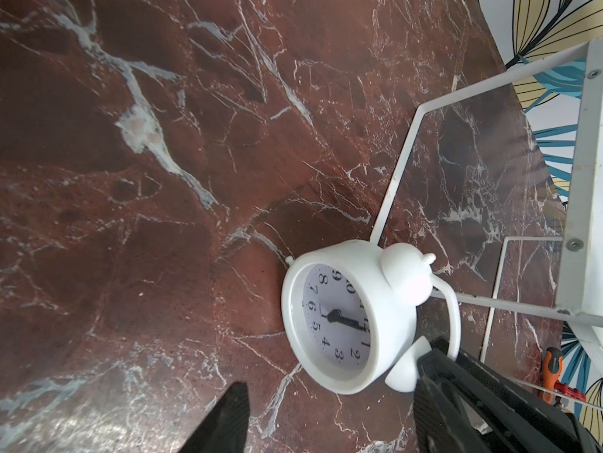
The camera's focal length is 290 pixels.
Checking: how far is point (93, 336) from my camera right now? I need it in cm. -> 16.5
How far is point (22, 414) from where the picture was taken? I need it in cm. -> 15.0
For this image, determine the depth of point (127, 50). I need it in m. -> 0.175
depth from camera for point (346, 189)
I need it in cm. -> 26.4
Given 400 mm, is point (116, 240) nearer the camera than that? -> yep
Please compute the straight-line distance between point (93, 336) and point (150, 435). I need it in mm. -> 64
